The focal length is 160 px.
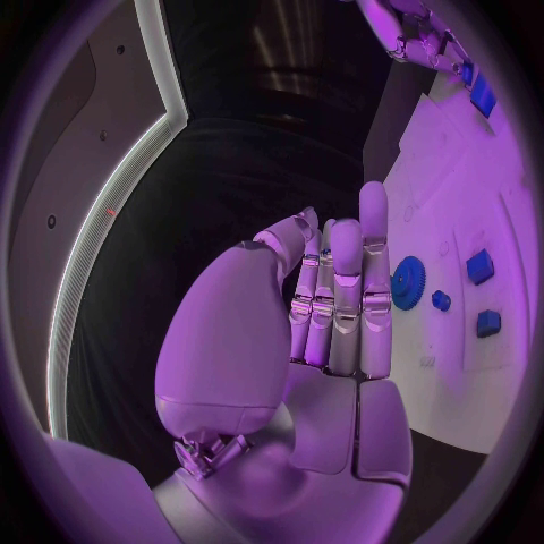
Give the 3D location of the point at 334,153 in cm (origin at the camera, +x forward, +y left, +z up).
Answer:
(81.1, -38.2, 59.6)

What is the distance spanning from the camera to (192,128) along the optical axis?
954 millimetres

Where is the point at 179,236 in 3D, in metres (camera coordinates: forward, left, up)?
(0.711, 0.498, 0.150)

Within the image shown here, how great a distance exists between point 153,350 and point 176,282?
0.970ft

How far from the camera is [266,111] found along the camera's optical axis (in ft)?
2.879

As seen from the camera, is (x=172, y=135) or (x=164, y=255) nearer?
(x=164, y=255)

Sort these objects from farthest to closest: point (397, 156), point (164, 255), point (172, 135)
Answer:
point (172, 135) → point (164, 255) → point (397, 156)

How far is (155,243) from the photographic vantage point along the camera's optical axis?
0.705 m

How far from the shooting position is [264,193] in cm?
76.0

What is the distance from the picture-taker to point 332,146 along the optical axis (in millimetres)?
824

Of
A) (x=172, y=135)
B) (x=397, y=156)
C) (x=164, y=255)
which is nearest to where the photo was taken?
(x=397, y=156)

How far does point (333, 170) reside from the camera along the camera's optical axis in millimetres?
783

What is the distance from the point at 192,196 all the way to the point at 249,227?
1.315 feet

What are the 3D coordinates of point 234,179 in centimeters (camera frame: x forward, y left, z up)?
(78.8, 22.5, 41.6)

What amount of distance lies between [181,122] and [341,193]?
4.323 ft

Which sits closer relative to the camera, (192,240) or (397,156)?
(397,156)

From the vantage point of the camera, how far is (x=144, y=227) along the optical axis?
0.731 meters

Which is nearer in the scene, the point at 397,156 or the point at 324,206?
the point at 397,156

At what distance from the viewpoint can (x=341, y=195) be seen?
0.746 meters

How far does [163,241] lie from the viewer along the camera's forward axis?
70.5 cm

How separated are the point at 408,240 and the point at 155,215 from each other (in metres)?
1.117

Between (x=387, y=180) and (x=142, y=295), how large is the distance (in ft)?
3.535

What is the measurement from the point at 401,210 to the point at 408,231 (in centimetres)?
5.2
